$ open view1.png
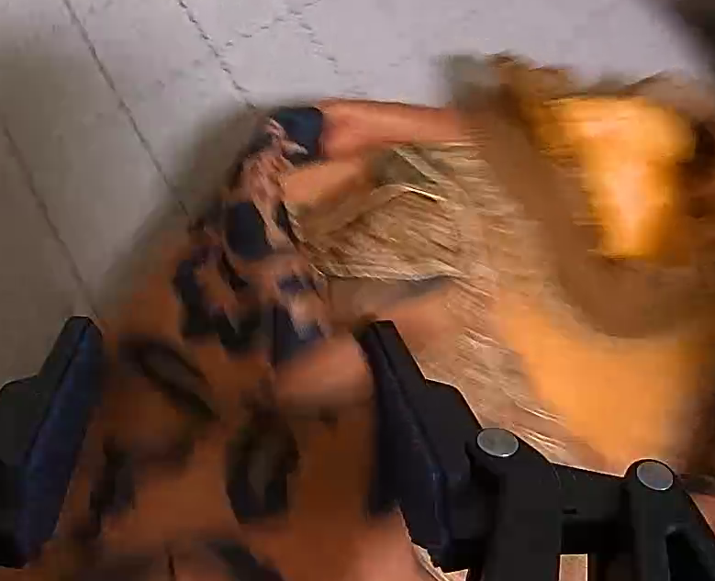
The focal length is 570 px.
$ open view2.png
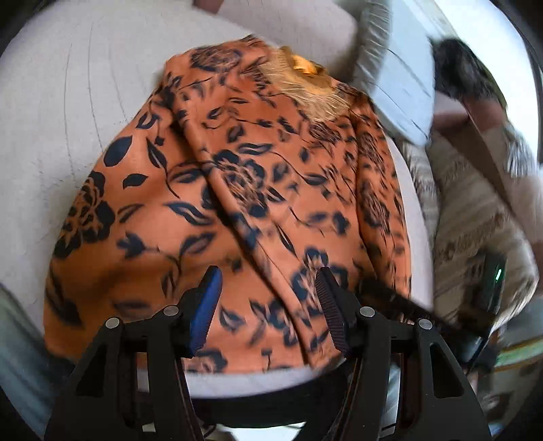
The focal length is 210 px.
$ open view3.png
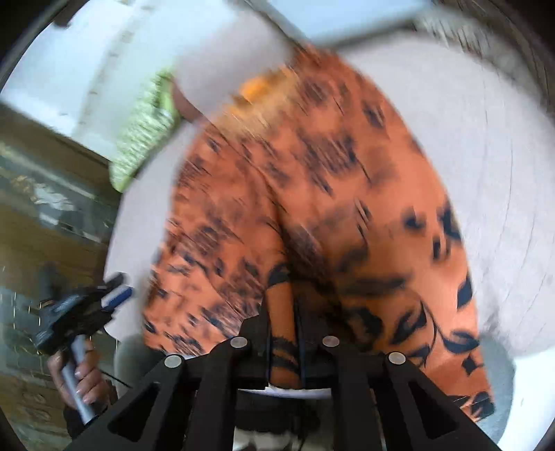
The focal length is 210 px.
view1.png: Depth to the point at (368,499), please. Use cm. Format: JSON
{"result_cm": 11.1}
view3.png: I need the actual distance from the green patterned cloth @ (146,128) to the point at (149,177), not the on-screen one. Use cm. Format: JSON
{"result_cm": 18.2}
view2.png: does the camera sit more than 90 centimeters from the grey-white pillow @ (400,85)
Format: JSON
{"result": false}
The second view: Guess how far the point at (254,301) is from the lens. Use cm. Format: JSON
{"result_cm": 15.7}
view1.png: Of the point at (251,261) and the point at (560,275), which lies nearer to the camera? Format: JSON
{"result": "point at (251,261)"}
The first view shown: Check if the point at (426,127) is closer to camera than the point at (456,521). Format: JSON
{"result": false}
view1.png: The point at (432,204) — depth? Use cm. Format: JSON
{"result_cm": 15.2}
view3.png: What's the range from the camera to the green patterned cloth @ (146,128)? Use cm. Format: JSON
{"result_cm": 56.3}
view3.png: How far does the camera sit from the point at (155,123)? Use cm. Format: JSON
{"result_cm": 55.3}
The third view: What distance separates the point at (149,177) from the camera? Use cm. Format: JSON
{"result_cm": 64.6}
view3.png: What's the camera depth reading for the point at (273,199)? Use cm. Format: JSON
{"result_cm": 24.2}
